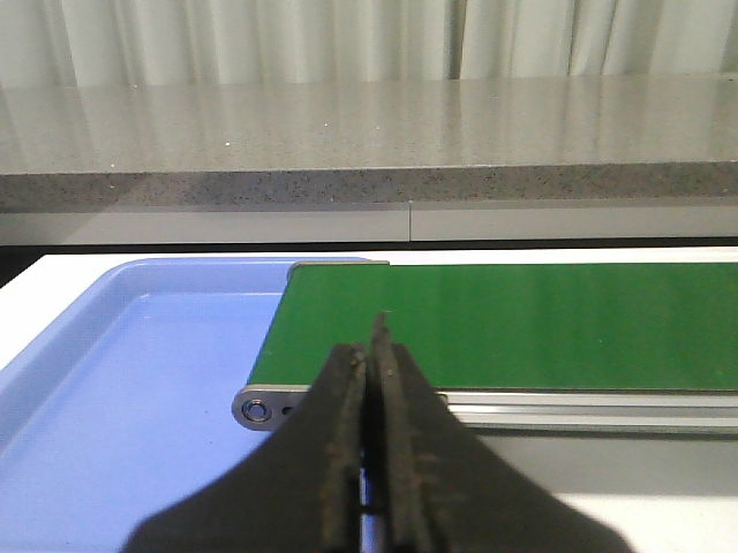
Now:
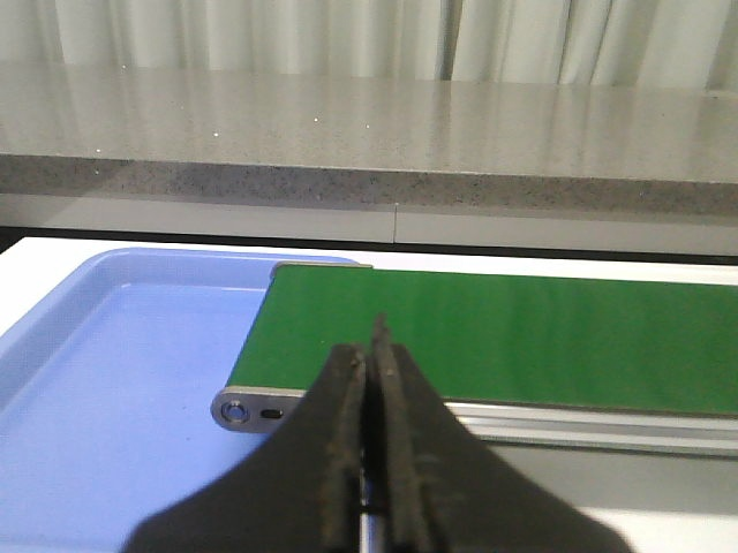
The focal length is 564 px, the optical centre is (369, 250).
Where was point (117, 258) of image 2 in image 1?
[134, 270]
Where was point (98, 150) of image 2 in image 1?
[112, 165]
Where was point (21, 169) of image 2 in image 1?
[38, 188]
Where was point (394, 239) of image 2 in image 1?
[411, 237]
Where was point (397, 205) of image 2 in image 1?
[411, 203]
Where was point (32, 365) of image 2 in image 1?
[55, 377]
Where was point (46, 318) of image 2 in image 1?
[67, 330]
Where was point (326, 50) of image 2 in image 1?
[334, 57]
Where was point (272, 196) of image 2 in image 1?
[286, 201]
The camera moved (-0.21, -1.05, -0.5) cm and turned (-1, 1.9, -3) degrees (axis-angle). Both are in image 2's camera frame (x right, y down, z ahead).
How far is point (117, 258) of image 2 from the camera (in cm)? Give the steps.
Same point in image 1: (134, 270)
Lens distortion: small
Corrected for the turn = (134, 270) rotated by (1, -1.9, 3) degrees = (111, 247)
Shift in y = 247 - 258 = -11 px
Pixels from centre = 247 - 250 = -3 px
Depth = (focal length * move down - pixels from centre * move ahead) / shift = (564 * (-1.05) - (-3) * (-0.5)) / (-11) = (-592.2 - 1.5) / (-11) = -593.7 / (-11) = 54.0 cm
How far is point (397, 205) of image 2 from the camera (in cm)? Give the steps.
Same point in image 1: (411, 203)
Lens distortion: small
Corrected for the turn = (411, 203) rotated by (1, -1.9, 3) degrees = (395, 195)
Shift in y = 195 - 205 = -10 px
Pixels from centre = 195 - 250 = -55 px
Depth = (focal length * move down - pixels from centre * move ahead) / shift = (564 * (-1.05) - (-55) * (-0.5)) / (-10) = (-592.2 - 27.5) / (-10) = -619.7 / (-10) = 62.0 cm
